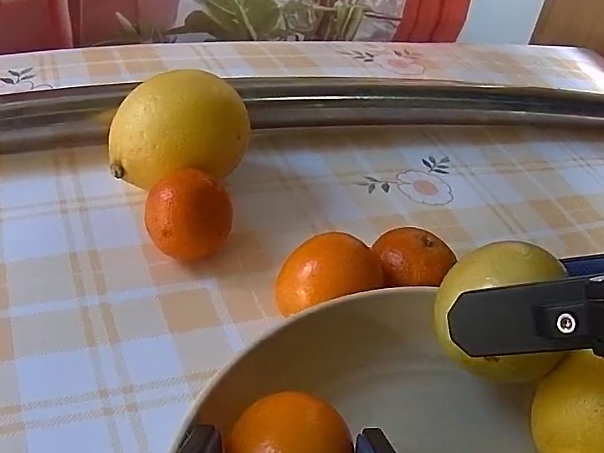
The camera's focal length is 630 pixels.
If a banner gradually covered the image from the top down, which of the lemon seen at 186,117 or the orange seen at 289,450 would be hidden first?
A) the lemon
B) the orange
A
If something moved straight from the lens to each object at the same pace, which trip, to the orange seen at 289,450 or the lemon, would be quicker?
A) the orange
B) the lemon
A
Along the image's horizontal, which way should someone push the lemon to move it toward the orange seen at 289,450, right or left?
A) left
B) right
B
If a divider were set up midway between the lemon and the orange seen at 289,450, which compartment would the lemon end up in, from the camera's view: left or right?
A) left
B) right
A
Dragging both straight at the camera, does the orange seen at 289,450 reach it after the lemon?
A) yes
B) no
B
